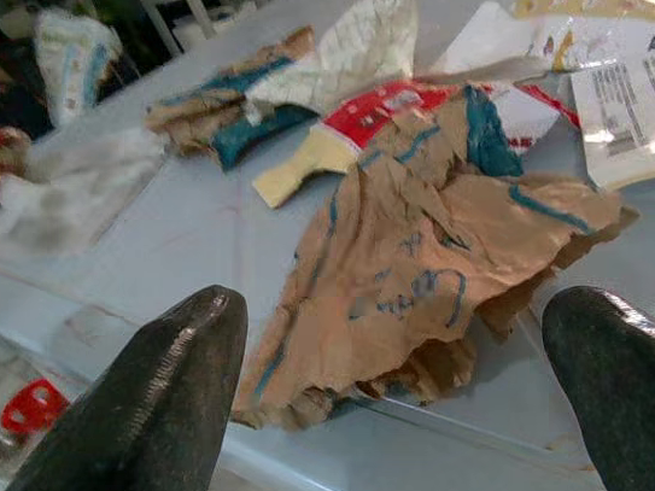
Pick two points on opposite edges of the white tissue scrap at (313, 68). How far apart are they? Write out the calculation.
Actual span ≈ 12.1 cm
Endpoints: (247, 98), (416, 23)
Span in the image = √((416 − 247)² + (98 − 23)²) = 185 px
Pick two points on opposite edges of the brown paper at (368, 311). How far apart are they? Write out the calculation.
Actual span ≈ 10.9 cm
Endpoints: (255, 426), (501, 179)
Span in the image = √((501 − 255)² + (426 − 179)²) = 349 px
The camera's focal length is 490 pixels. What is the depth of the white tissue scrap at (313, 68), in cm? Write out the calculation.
Depth = focal length × actual span ÷ span in the image = 490 × 12.1 ÷ 185 = 32.0 cm
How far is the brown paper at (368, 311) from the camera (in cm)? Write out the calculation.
Depth = focal length × actual span ÷ span in the image = 490 × 10.9 ÷ 349 = 15.3 cm
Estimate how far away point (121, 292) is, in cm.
25.9
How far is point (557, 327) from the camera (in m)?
0.10
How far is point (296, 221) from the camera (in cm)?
25.3
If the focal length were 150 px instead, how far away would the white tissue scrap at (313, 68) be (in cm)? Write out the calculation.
Depth = focal length × actual span ÷ span in the image = 150 × 12.1 ÷ 185 = 9.8 cm
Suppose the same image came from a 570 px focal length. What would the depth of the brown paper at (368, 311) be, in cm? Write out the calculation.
Depth = focal length × actual span ÷ span in the image = 570 × 10.9 ÷ 349 = 17.8 cm
